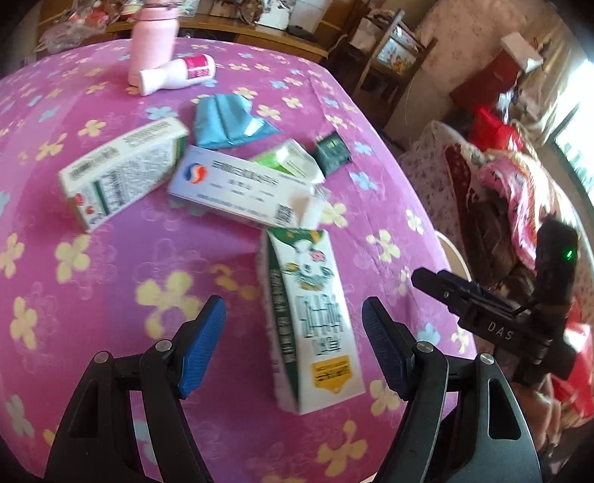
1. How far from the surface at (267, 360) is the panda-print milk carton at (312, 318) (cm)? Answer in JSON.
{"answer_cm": 5}
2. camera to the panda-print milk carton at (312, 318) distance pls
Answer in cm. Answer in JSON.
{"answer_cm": 13}
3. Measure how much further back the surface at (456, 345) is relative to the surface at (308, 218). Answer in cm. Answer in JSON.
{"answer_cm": 4}
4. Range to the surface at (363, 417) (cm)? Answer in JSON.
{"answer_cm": 14}
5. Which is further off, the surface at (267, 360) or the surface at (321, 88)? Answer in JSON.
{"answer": "surface at (321, 88)"}
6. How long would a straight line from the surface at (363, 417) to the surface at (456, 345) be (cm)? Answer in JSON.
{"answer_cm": 17}
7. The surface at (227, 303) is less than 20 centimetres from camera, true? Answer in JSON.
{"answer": true}
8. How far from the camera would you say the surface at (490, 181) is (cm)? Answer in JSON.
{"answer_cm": 55}
